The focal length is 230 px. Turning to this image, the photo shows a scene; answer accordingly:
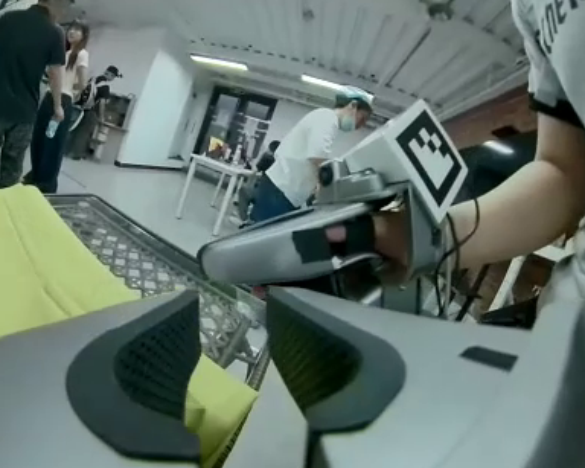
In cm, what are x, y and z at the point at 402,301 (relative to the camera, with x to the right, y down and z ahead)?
(7.7, 4.8, 16.4)

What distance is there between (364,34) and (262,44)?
1727 mm

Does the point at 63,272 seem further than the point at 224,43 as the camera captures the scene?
No

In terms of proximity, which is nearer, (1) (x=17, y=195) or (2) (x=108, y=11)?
(1) (x=17, y=195)

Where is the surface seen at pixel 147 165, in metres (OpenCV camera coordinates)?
(-2.852, -1.291, 3.782)

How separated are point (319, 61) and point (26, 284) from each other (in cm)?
422.6

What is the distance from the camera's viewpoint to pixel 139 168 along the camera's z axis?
3.577 metres

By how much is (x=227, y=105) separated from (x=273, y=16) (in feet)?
8.215

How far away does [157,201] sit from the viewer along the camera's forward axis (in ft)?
8.169

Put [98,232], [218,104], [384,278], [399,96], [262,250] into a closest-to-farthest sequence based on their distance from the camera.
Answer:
[262,250], [384,278], [98,232], [399,96], [218,104]

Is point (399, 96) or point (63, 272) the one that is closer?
point (63, 272)

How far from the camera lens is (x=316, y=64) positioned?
10.789 ft

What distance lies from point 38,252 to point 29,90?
4.139 ft

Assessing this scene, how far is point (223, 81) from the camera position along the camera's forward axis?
13.542 ft

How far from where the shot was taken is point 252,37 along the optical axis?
2.748 meters

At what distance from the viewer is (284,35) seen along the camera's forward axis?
8.479ft

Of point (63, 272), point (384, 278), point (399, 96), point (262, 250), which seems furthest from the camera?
point (399, 96)

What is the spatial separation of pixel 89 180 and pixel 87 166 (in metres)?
0.628

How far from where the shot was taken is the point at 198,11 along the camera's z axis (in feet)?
7.009

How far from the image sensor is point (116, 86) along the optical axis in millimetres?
2661

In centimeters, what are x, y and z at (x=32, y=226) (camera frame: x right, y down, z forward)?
(-44.8, 1.6, 24.8)

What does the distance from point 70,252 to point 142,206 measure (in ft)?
7.543

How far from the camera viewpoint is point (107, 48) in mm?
2397
